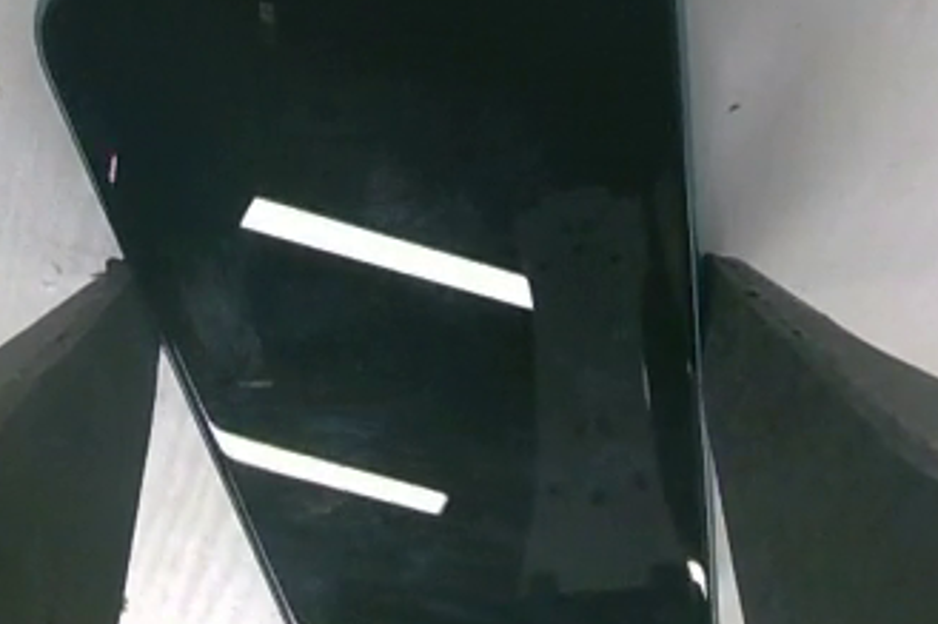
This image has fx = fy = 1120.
The camera is separated from the phone by 0.145 m.
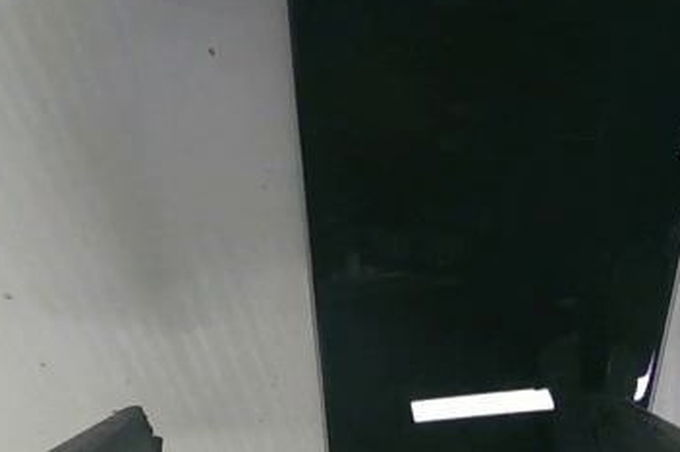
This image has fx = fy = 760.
The camera is separated from the dark phone at pixel <505, 217> by 0.142 m.
